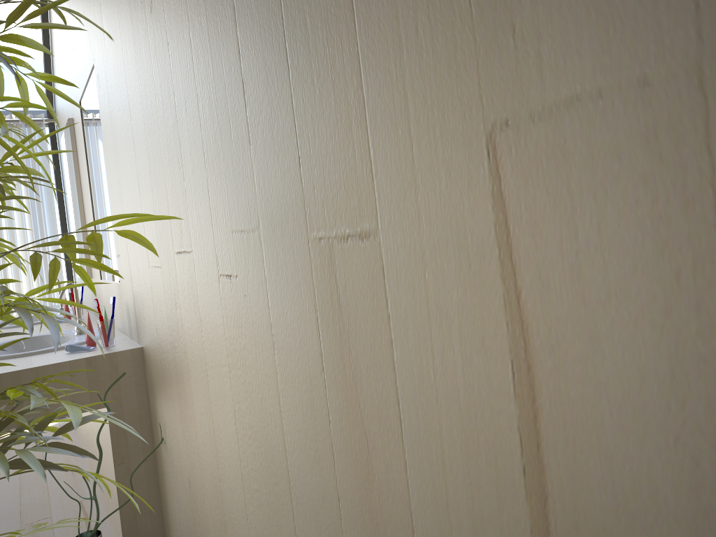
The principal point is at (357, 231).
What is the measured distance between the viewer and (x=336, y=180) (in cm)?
74

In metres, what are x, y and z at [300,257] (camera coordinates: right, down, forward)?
(-0.08, 0.04, 0.85)

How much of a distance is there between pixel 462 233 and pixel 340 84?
260mm

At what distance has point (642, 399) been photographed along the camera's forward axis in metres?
0.40

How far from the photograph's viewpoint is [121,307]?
2463 mm

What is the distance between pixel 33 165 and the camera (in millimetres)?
4200

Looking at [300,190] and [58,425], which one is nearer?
[300,190]

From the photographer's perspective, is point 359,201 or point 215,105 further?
point 215,105

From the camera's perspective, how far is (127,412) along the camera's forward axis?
207 centimetres

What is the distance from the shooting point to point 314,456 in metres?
0.89

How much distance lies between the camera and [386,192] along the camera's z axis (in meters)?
0.64

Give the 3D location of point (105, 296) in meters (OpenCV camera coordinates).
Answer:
(-1.18, 0.31, 2.90)

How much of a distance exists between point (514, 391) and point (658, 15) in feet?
0.98

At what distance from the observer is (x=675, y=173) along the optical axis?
1.19 ft

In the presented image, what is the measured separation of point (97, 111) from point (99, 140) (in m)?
0.12

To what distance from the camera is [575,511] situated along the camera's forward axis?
0.46 meters

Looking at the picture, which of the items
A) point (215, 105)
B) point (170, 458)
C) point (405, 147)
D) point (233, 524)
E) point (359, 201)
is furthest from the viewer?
point (170, 458)

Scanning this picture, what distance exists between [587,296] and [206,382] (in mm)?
1121

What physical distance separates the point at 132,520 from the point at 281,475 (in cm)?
134

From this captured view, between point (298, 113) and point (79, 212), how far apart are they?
2886 mm

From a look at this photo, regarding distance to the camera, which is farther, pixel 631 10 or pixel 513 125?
pixel 513 125

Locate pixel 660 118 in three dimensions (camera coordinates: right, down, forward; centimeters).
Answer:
(18, -7, 37)

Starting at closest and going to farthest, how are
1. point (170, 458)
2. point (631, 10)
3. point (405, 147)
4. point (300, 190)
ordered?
point (631, 10)
point (405, 147)
point (300, 190)
point (170, 458)
